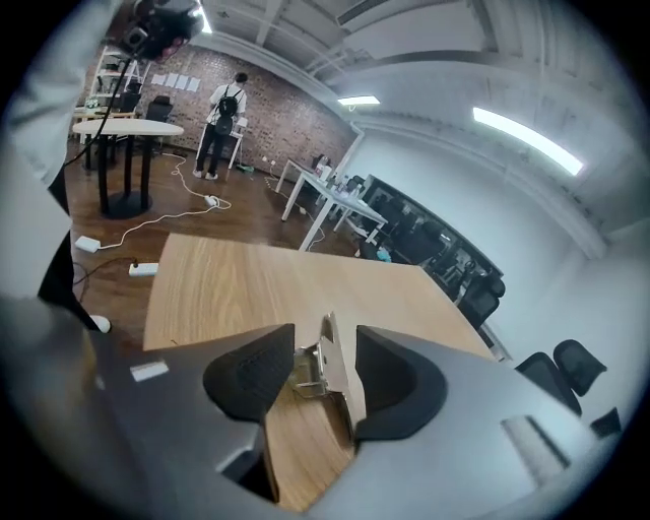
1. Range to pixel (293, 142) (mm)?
2935
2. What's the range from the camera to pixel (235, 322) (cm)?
13.0
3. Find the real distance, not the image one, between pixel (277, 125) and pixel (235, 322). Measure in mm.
3876
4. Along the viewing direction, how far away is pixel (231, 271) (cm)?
17.3
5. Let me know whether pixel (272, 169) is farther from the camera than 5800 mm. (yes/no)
no
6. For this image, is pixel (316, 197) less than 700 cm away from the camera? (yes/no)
yes
